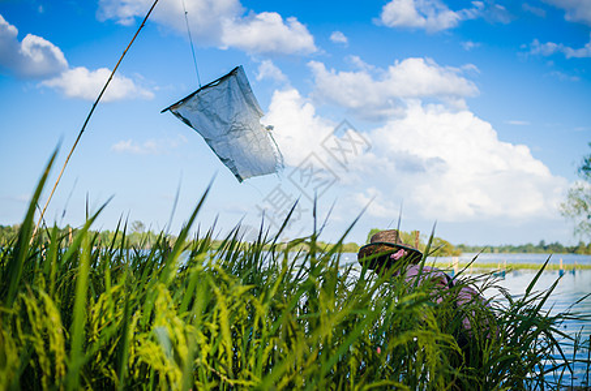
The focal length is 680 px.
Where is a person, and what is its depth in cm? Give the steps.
Location: (440, 280)
Edge pixels: (372, 236), (488, 336)
Size in the image = √((488 − 372)² + (336 − 236)²) = 153 px
Actual size ≈ 70.3 cm
Depth = focal length × actual size / size in the image = 680 × 70.3 / 153 = 312.4 cm
